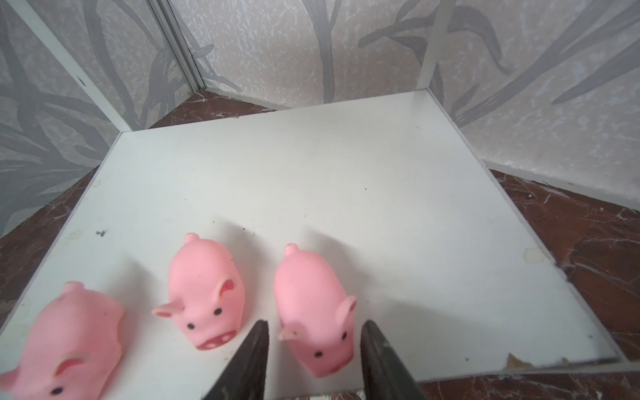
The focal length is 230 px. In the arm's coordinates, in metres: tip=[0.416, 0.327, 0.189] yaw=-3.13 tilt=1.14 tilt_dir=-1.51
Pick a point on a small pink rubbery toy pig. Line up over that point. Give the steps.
Small pink rubbery toy pig: pixel (314, 303)
Going straight down, the gripper lands at: (309, 330)
Error right in the picture ≈ 0.004 m
Error up in the picture ≈ 0.007 m
Picture right, in the arm's axes = (cos(yaw), sin(yaw)) = (cos(-3.13), sin(-3.13)) = (-1.000, -0.012)
Picture up, in the arm's axes = (-sin(yaw), cos(yaw)) = (0.012, -1.000)
Move = error right × picture right + error up × picture up = 0.004 × (-1.000, -0.012) + 0.007 × (0.012, -1.000) = (-0.004, -0.007) m
Target = tip + move = (0.416, 0.327) + (-0.004, -0.007) = (0.412, 0.320) m
Length of the move = √((-0.004)² + (-0.007)²) = 0.008 m
Already lined up (within 0.02 m)? 0.008 < 0.02, so yes
